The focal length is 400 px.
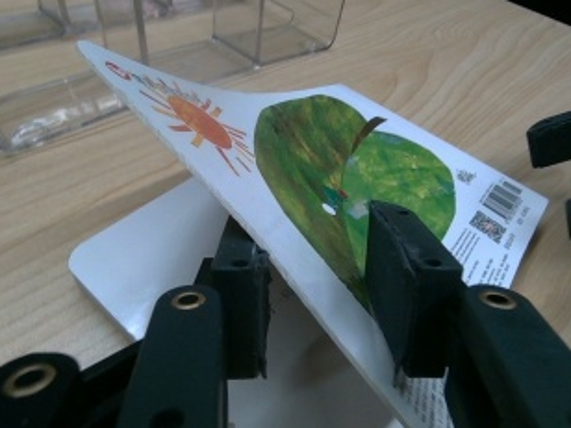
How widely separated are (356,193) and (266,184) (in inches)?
2.33

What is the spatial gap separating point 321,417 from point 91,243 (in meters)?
0.108

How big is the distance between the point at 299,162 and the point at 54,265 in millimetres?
103

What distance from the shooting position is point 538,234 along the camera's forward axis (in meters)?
0.207

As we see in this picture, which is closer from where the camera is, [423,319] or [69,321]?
[423,319]

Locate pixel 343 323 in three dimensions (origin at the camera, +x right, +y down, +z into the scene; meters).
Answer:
(0.013, 0.024, 0.089)

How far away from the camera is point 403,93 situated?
28.3 centimetres

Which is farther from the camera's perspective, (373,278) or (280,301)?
(280,301)

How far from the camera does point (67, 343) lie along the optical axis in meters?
0.135

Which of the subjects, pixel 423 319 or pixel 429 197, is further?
pixel 429 197

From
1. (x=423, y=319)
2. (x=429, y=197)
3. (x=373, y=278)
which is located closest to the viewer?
(x=423, y=319)

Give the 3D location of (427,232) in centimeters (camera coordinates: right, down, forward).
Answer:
(3.0, 0.4, 8.7)

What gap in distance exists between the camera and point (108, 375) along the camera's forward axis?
2.42 inches

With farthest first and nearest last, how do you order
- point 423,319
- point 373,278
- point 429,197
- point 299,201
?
point 429,197
point 299,201
point 373,278
point 423,319

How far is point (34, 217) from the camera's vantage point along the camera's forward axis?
6.57 inches

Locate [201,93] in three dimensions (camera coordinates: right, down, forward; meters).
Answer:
(-0.033, -0.047, 0.156)

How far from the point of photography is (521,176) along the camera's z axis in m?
0.238

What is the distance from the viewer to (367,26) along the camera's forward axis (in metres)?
0.353

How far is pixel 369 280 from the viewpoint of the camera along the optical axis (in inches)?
3.98

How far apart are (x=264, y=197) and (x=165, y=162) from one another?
4.50 inches

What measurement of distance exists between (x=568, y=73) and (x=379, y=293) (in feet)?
1.209

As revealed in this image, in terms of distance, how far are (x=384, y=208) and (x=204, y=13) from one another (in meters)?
0.289

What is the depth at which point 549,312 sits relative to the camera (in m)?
0.174
